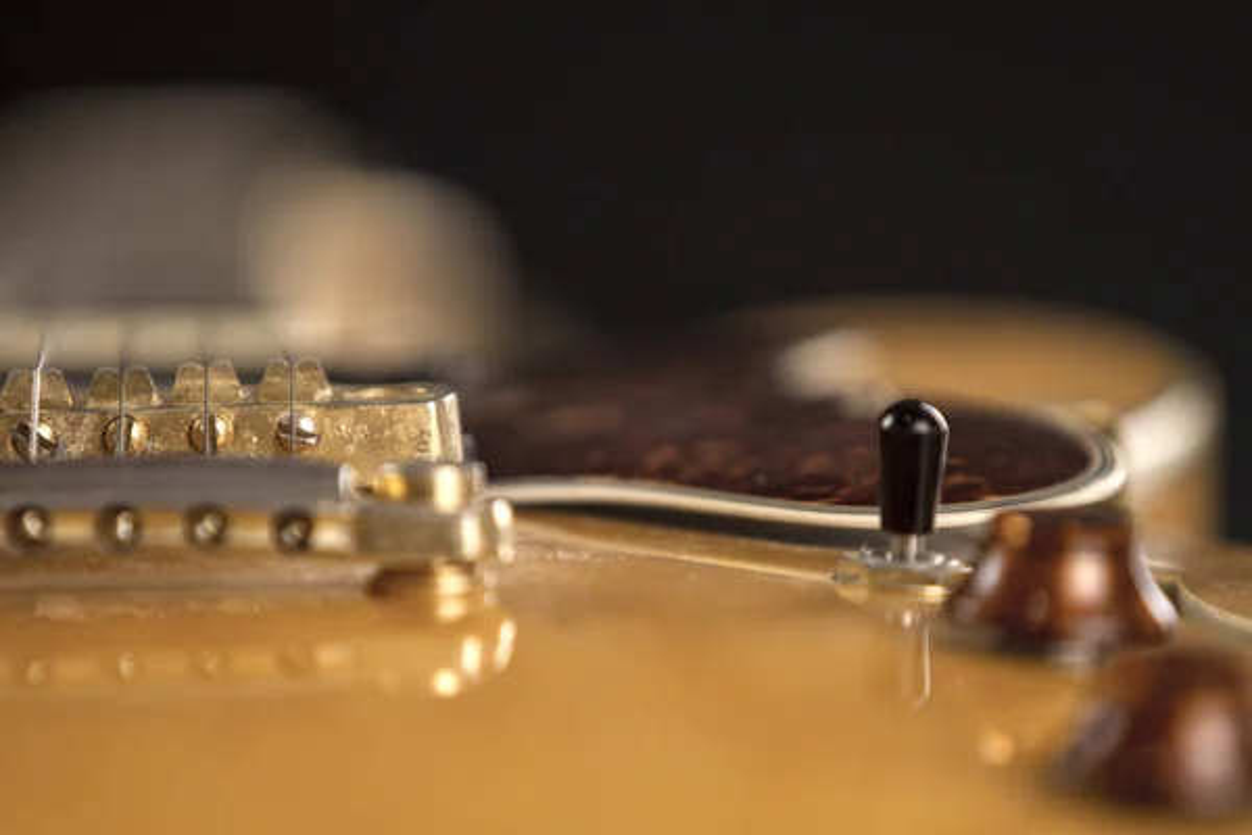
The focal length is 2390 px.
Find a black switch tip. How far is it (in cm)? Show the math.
Position in the image: (910, 466)
Edge pixels: (906, 533), (915, 401)
Size in pixels = √((915 - 906)² + (533 - 401)²) = 132 px
Actual size ≈ 1.6 cm
Depth = focal length × actual size / size in pixels = 2390 × 1.6 / 132 = 29.0 cm
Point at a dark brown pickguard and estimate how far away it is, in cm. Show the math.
Position in the image: (733, 428)
Edge pixels: (464, 403), (1084, 466)
Size in pixels = √((1084 - 464)² + (466 - 403)²) = 623 px
Actual size ≈ 9.8 cm
Depth = focal length × actual size / size in pixels = 2390 × 9.8 / 623 = 37.6 cm
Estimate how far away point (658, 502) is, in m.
0.340
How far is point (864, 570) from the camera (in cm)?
29.9
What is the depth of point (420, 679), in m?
0.258
